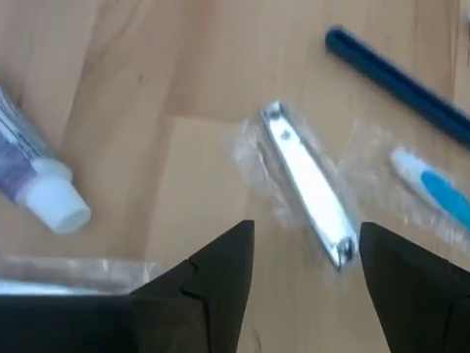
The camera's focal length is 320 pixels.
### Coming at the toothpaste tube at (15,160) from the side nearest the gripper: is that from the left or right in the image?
Right

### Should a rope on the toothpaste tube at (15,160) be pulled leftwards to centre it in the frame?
No

